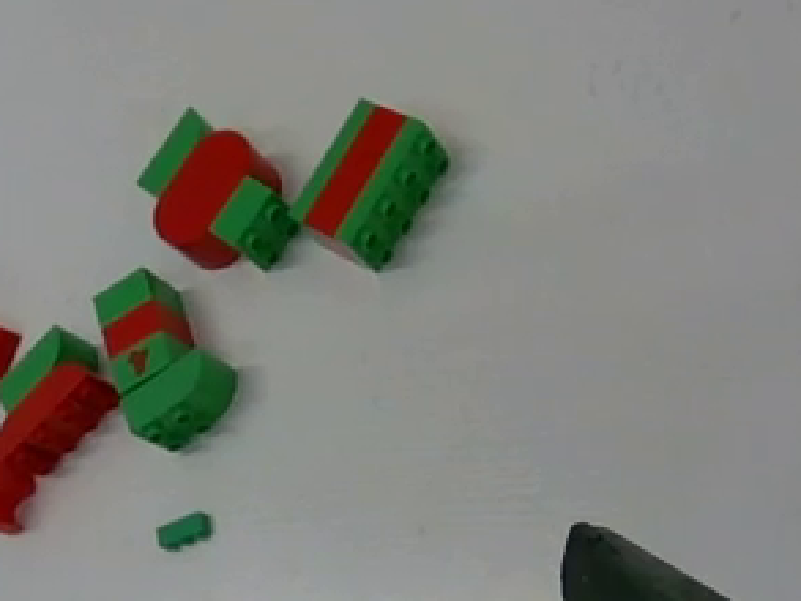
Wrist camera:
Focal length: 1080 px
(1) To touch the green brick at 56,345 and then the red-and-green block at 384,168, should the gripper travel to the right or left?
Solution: right
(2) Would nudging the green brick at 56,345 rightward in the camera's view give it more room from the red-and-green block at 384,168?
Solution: no
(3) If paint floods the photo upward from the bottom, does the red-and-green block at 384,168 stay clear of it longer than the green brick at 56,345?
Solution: yes
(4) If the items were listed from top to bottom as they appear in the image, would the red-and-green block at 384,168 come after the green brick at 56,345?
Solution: no
